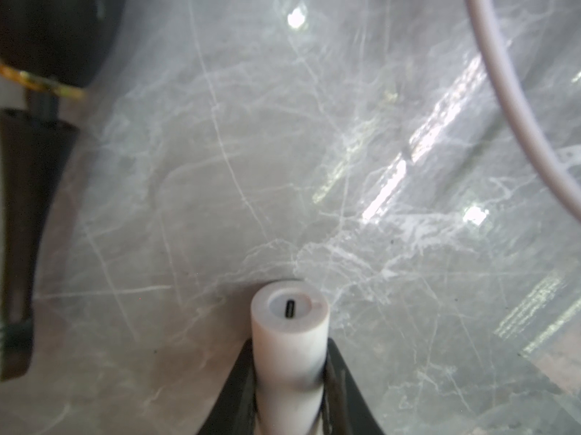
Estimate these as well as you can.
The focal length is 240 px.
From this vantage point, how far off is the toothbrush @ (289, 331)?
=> Around 6.7 centimetres.
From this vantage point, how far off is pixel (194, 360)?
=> Around 9.6 centimetres.
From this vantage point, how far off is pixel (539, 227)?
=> Around 9.4 centimetres.
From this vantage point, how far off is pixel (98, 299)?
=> Around 8.4 centimetres.
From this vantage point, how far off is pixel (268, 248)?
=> Around 8.4 centimetres.
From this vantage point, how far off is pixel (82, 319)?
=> Around 8.6 centimetres.
